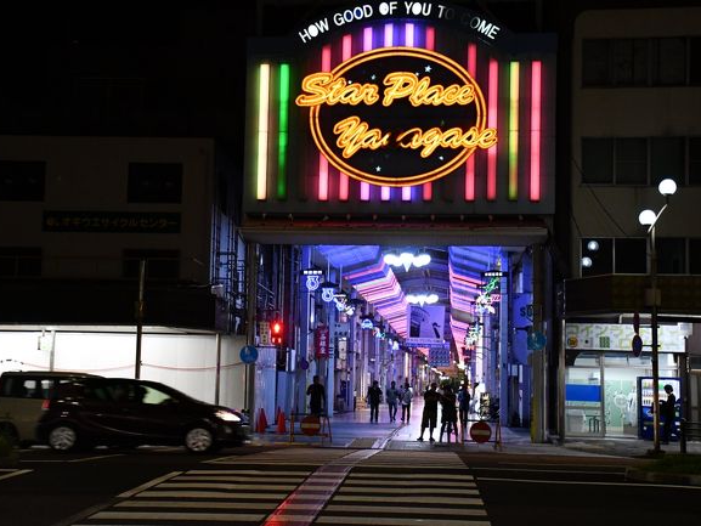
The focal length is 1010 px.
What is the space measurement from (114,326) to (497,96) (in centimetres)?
1428

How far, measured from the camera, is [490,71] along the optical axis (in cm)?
3277

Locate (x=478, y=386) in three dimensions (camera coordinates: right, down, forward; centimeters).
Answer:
(851, 827, 6754)

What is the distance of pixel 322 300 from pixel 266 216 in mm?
18131

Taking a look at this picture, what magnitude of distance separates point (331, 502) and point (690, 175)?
22.9 meters

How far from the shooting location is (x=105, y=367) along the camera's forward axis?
34313mm

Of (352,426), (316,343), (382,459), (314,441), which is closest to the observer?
(382,459)

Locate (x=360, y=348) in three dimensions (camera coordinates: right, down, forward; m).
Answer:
(0.66, 5.77, 68.57)

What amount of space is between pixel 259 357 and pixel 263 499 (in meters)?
21.7

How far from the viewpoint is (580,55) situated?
33.2 metres

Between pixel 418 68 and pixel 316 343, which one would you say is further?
pixel 316 343

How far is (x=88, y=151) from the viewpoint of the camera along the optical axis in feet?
117

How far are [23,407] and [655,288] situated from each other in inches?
621

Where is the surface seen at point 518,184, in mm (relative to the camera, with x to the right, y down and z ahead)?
(5299, -2496, 32016)

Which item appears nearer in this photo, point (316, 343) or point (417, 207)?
point (417, 207)

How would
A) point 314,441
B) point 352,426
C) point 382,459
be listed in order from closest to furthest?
point 382,459
point 314,441
point 352,426

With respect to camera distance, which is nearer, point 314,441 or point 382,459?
point 382,459

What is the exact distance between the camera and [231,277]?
3773 cm

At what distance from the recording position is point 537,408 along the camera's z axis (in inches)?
1221

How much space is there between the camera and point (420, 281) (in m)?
68.7

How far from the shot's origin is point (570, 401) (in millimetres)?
32458

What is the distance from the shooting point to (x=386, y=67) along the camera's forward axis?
3308cm

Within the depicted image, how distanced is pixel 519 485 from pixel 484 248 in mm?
25824
